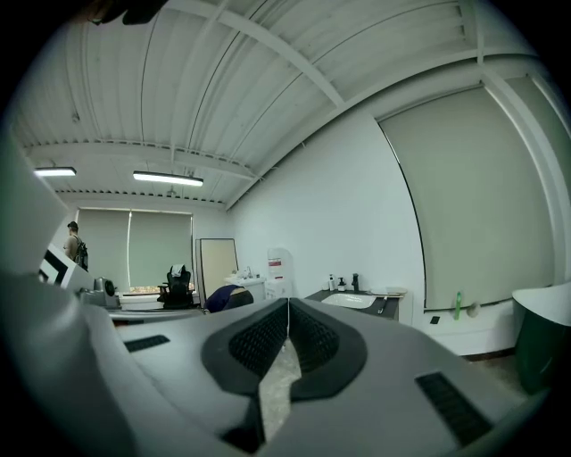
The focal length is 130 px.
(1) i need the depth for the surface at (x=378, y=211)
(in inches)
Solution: Approx. 41.1 inches.
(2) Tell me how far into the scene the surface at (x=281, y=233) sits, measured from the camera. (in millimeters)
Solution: Approx. 2023 millimeters.
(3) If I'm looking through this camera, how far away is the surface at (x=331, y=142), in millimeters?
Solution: Approx. 1390 millimeters.
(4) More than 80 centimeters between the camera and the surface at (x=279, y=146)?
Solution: Yes.
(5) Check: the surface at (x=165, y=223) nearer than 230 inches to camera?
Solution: Yes.
